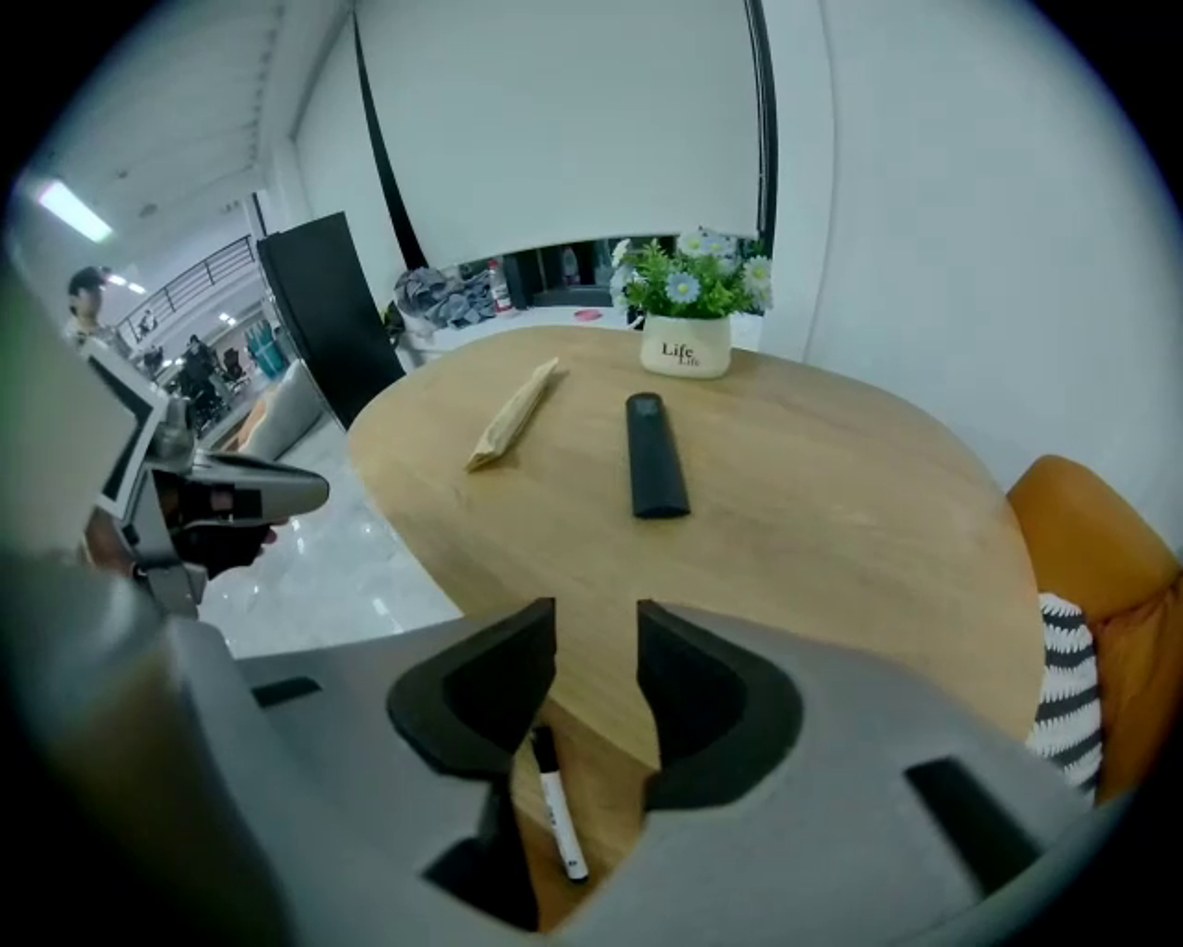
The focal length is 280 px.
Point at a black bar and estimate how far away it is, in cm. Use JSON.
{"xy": [649, 454], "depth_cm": 23.6}
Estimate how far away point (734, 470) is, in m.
0.230
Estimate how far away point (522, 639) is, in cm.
8.1
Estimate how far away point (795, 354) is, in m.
0.454
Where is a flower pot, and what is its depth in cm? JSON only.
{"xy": [688, 315], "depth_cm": 30.2}
